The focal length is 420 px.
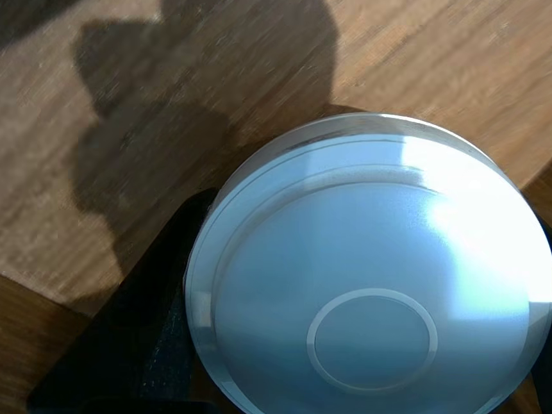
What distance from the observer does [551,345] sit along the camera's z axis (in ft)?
0.259

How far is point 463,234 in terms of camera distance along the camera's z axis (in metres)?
0.073

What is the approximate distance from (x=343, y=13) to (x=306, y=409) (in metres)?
0.105

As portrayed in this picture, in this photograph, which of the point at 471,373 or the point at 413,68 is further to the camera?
the point at 413,68

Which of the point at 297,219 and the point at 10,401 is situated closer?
the point at 297,219

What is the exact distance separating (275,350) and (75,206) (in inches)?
3.42

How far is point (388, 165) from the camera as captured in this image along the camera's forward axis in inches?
2.90

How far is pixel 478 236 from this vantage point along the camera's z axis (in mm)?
73

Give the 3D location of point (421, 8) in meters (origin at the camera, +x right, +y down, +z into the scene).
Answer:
(0.043, -0.059, 0.122)

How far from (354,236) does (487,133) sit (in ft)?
0.316

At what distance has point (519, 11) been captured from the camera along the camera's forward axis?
125mm

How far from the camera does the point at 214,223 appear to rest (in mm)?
83

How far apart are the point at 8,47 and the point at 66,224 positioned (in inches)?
2.06

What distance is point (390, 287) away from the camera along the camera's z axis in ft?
0.250

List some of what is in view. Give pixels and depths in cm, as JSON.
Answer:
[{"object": "round white disc", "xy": [368, 284], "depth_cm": 7.7}]

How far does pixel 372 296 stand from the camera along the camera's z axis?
77 millimetres

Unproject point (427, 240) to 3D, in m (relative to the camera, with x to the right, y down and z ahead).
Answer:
(0.027, 0.006, 0.073)
